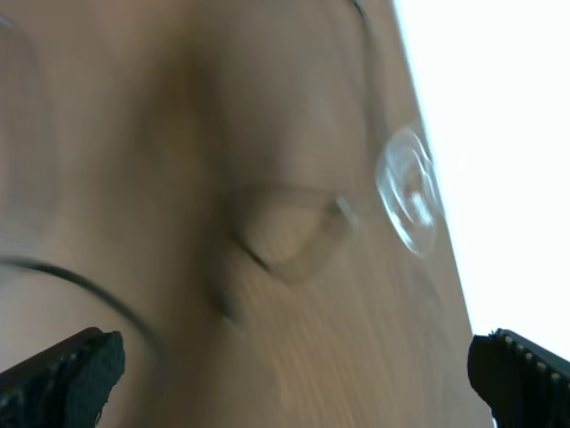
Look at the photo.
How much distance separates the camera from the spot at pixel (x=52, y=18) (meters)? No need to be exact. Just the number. 0.25
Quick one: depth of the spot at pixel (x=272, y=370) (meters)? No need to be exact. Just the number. 0.37
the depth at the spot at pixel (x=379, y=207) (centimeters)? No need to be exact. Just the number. 47
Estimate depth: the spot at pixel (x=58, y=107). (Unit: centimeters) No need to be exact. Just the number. 25
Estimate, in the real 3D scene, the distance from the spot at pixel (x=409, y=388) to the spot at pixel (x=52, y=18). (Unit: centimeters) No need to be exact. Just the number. 55
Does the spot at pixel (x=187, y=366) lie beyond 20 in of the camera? no
